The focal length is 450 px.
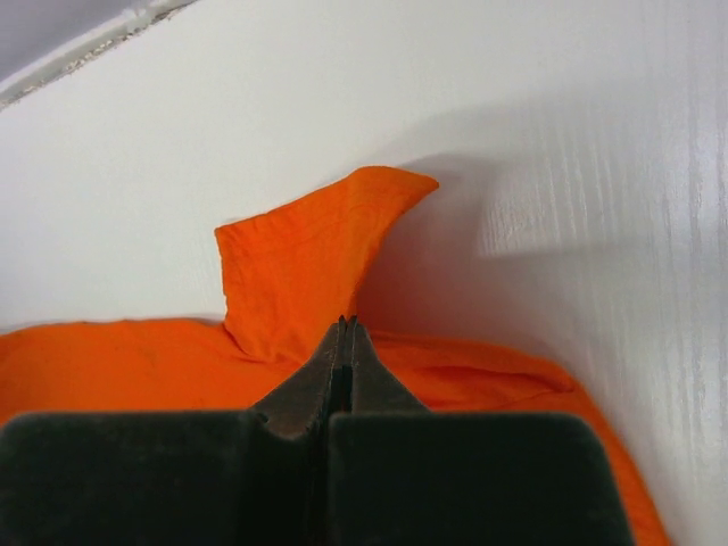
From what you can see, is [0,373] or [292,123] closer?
[292,123]

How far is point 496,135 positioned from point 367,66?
0.229ft

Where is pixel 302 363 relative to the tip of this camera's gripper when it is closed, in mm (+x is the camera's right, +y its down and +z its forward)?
(-30, 29, 98)

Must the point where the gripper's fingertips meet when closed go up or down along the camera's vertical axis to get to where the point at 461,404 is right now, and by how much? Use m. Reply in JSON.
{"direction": "down", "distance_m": 0.038}

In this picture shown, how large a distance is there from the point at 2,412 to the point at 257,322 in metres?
0.341

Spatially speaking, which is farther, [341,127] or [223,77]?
[223,77]

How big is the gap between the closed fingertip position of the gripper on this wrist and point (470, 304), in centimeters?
7.8

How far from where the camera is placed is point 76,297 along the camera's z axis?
0.359 m

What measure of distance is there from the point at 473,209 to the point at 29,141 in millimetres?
360

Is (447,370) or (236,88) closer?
(447,370)

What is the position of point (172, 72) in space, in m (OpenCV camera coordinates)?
(-0.117, -0.122, 0.266)

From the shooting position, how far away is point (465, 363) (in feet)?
0.642

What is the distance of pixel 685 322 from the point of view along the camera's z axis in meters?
0.167

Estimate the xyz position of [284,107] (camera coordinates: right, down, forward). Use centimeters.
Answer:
(-4.3, -8.8, 23.3)

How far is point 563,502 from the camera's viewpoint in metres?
0.030

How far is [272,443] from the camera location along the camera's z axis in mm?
42

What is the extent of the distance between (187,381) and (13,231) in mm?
233

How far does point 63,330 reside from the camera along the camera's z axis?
0.371m

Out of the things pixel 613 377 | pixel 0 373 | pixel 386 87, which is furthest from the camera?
pixel 0 373

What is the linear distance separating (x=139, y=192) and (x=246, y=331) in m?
0.126

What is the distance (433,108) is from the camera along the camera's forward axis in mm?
197

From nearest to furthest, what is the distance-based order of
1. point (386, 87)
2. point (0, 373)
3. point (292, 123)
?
point (386, 87) → point (292, 123) → point (0, 373)

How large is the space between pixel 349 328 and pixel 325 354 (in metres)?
0.028

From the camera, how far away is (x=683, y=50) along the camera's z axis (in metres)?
0.153

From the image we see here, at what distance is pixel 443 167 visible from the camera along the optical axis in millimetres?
200

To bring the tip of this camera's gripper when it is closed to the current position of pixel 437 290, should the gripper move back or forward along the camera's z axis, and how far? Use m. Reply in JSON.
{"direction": "forward", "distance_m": 0.063}

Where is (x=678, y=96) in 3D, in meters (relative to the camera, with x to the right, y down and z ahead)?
(0.110, -0.064, 0.156)
